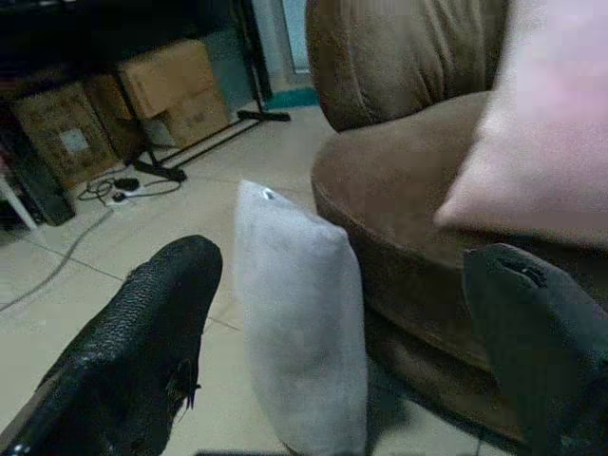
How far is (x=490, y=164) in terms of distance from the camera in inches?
13.28

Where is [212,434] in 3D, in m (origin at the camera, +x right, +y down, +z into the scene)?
(-0.169, 0.359, 0.667)

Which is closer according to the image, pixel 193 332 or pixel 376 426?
pixel 193 332

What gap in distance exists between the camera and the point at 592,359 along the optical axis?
62 millimetres

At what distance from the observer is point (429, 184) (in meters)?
0.438

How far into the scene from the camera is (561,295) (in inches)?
2.69

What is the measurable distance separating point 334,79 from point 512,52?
33.0 centimetres

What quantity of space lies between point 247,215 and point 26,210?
134.3 cm

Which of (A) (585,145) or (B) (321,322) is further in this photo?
(B) (321,322)

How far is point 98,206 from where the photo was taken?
153.4 centimetres

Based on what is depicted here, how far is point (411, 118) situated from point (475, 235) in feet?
1.001

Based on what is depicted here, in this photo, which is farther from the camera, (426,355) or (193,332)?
(426,355)

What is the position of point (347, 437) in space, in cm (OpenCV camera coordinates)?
(5.1, 28.7, 52.7)

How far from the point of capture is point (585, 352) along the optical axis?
0.062 metres

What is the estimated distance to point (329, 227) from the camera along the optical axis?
0.418m

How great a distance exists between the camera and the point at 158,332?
0.218 feet

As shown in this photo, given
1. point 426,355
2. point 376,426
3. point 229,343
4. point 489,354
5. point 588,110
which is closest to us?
point 489,354

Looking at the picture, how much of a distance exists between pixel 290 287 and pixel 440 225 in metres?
0.176

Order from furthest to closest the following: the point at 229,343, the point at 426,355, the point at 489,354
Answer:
the point at 229,343 → the point at 426,355 → the point at 489,354

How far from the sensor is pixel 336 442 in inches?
20.68

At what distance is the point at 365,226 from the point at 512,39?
23.6cm

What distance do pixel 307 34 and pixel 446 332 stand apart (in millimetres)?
491

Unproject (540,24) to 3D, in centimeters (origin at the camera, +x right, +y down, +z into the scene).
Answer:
(18.3, -16.2, 30.7)
